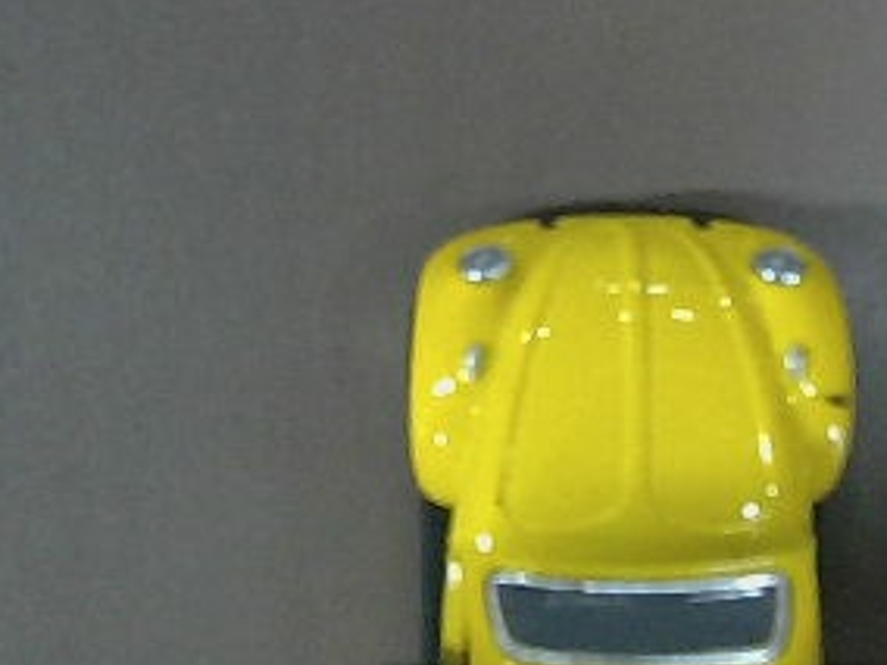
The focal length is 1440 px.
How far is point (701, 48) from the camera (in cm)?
17.2
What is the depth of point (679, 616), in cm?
14.0
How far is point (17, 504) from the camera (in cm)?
17.4
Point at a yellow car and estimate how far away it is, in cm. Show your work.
Position in the image: (632, 388)
Endpoints: (445, 590), (816, 590)
Apparent size = 816 - 445 = 371 px
Physical size ~ 3.7 cm
Depth = focal length * physical size / apparent size = 1440 * 3.7 / 371 = 14.4 cm
